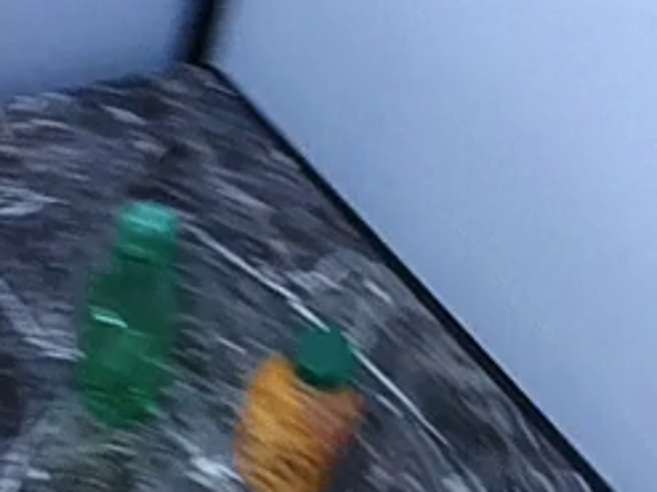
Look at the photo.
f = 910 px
Would the green bottle seen at (x=129, y=315) be right of centre in a horizontally flipped copy of this image? yes
Splitting the image down the middle, would the right piece hold less or more of the green bottle seen at (x=129, y=315) than the left piece? less
